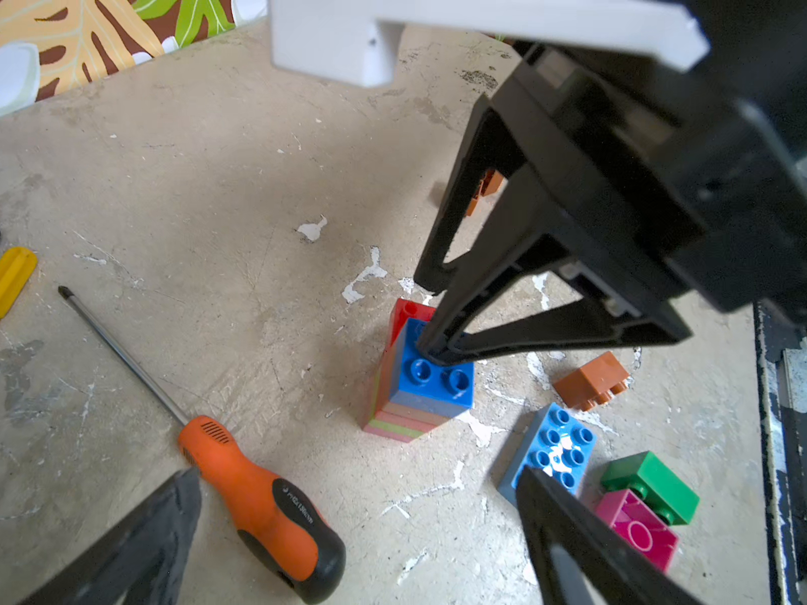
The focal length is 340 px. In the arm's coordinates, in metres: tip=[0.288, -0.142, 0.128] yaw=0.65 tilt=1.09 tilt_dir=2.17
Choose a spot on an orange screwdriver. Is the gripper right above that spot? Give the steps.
Orange screwdriver: pixel (284, 530)
Spot straight below the gripper: (343, 521)
Error right in the image: about -0.029 m
Error up in the image: about -0.005 m
Image right, in the arm's axes = (cos(yaw), sin(yaw)) = (cos(0.65), sin(0.65)) = (0.796, 0.605)
Image up, in the arm's axes = (-sin(yaw), cos(yaw)) = (-0.605, 0.796)
Move = error right * image right + error up * image up = -0.029 * (0.796, 0.605) + (-0.005) * (-0.605, 0.796) = (-0.020, -0.022) m
New position = tip + move = (0.288, -0.142) + (-0.020, -0.022) = (0.268, -0.164) m
Distance to move = sqrt((-0.020)^2 + (-0.022)^2) = 0.030 m
Lined up (within 0.02 m)? 0.030 >= 0.02, so no
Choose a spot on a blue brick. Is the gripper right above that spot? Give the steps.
Blue brick: pixel (556, 448)
Spot straight below the gripper: (343, 521)
Error right in the image: about 0.131 m
Error up in the image: about 0.035 m
Image right, in the arm's axes = (cos(yaw), sin(yaw)) = (cos(0.65), sin(0.65)) = (0.796, 0.605)
Image up, in the arm's axes = (-sin(yaw), cos(yaw)) = (-0.605, 0.796)
Move = error right * image right + error up * image up = 0.131 * (0.796, 0.605) + 0.035 * (-0.605, 0.796) = (0.083, 0.107) m
New position = tip + move = (0.288, -0.142) + (0.083, 0.107) = (0.371, -0.035) m
Distance to move = sqrt(0.083^2 + 0.107^2) = 0.135 m
Lined up (within 0.02 m)? 0.135 >= 0.02, so no
